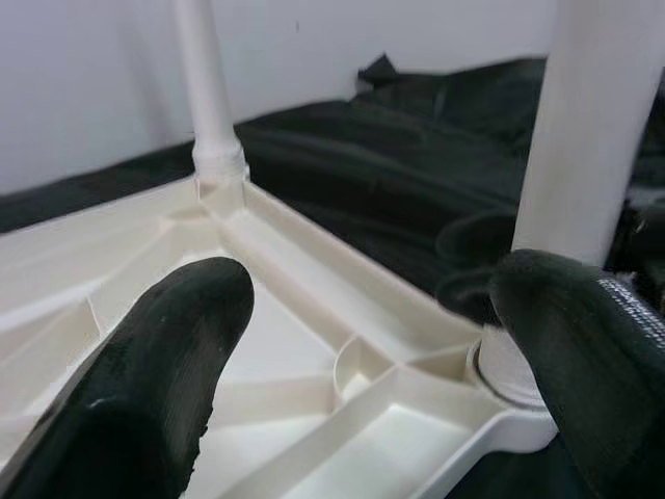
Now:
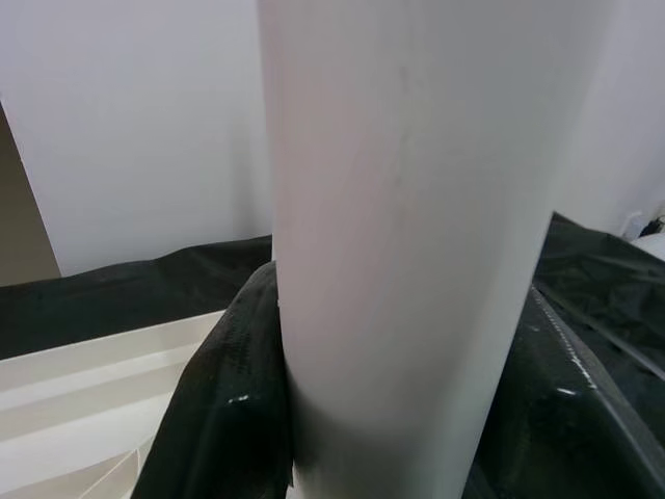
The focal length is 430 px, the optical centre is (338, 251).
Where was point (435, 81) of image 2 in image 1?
out of view
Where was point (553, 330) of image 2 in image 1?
on the gripper
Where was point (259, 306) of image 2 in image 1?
on the gripper
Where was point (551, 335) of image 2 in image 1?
on the gripper
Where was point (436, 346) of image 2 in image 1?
out of view
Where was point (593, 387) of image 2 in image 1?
on the gripper
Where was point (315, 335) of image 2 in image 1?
out of view
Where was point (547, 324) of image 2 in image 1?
on the gripper
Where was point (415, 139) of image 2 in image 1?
out of view
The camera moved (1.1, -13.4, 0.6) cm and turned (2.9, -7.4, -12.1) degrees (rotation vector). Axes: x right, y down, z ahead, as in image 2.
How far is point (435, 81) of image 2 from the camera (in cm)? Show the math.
Match in image 1: out of view, so can't triangulate
Depth: about 5.0 cm
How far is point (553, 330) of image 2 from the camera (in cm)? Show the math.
Match in image 1: it moves with the camera, so can't triangulate
Depth: about 6.4 cm
